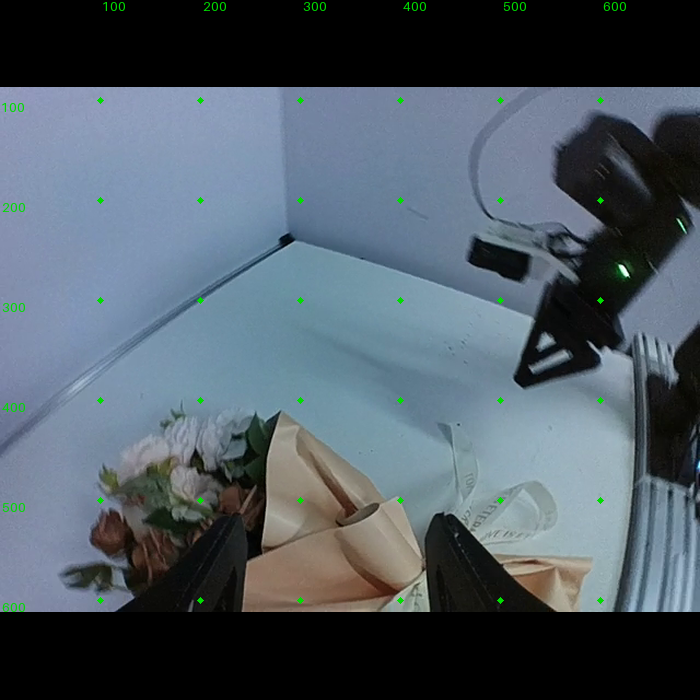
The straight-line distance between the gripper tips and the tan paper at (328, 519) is 18.1 centimetres.
